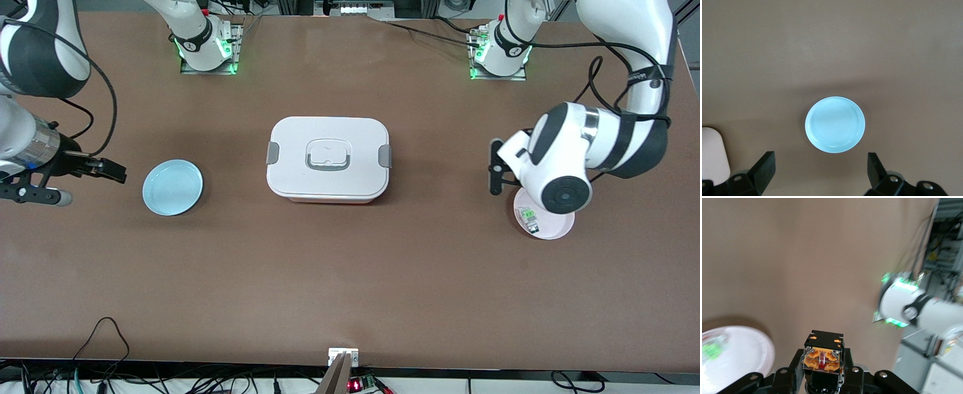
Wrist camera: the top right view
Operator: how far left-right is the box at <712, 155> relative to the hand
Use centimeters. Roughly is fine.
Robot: Left 31 centimeters.
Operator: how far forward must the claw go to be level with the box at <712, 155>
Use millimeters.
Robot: 247 millimeters.
